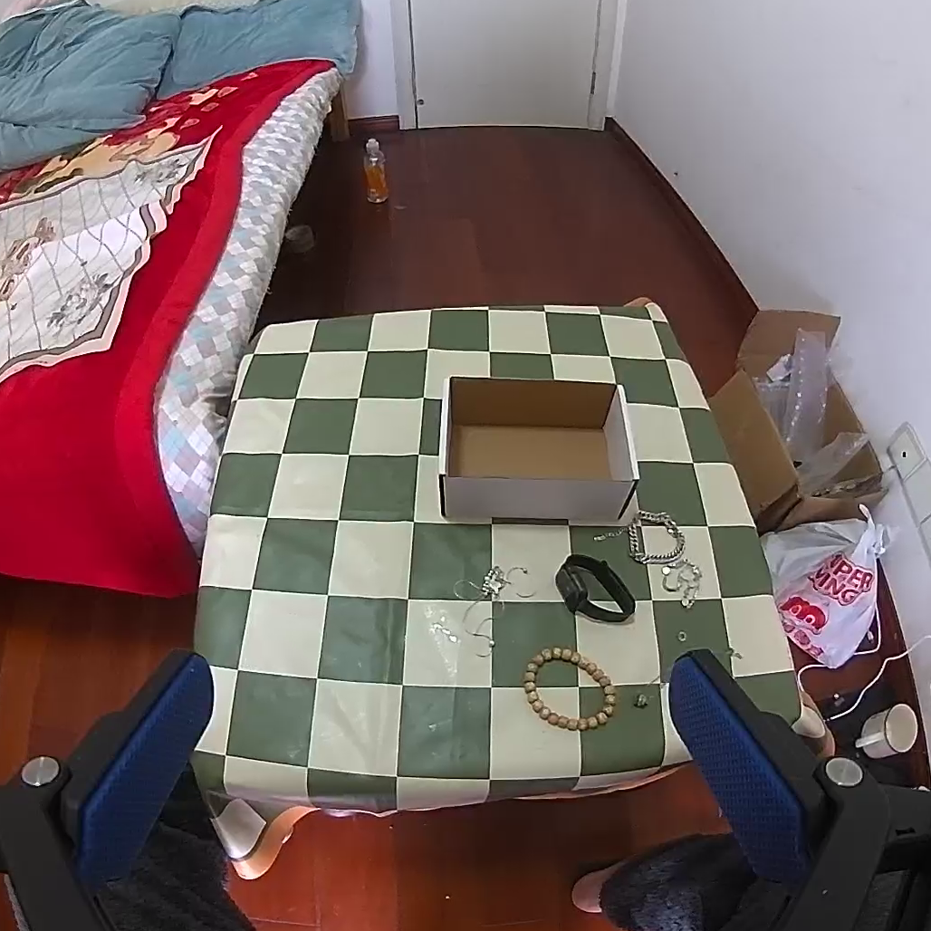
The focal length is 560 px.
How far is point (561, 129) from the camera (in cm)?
207.8
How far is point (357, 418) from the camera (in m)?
0.603
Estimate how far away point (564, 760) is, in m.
0.406
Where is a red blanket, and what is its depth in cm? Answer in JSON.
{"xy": [38, 475], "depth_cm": 57.8}
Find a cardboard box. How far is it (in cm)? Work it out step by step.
Location: (526, 450)
Endpoints: (537, 520), (541, 380)
Apparent size = sqrt((541 - 537)**2 + (520 - 380)**2) = 140 px
Real size ~ 14.1 cm
Depth = focal length * real size / apparent size = 560 * 14.1 / 140 = 56.4 cm
